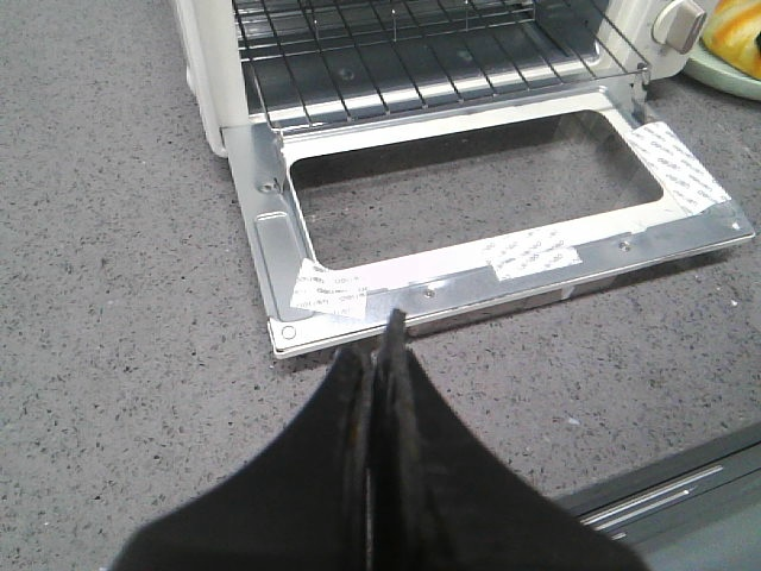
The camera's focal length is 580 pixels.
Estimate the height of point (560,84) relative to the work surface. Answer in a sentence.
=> It's 4.0cm up.
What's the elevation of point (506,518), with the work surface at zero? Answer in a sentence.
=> It's 21.4cm up.
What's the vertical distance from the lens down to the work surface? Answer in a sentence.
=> It's 28.0cm up.
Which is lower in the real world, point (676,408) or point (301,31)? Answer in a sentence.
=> Point (676,408) is lower.
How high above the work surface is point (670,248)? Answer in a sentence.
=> It's 3.4cm up.
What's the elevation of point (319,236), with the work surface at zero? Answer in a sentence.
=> It's 0.0cm up.
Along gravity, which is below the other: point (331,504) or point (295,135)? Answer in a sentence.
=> Point (295,135) is lower.
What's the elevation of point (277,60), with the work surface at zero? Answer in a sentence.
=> Its height is 4.4cm.
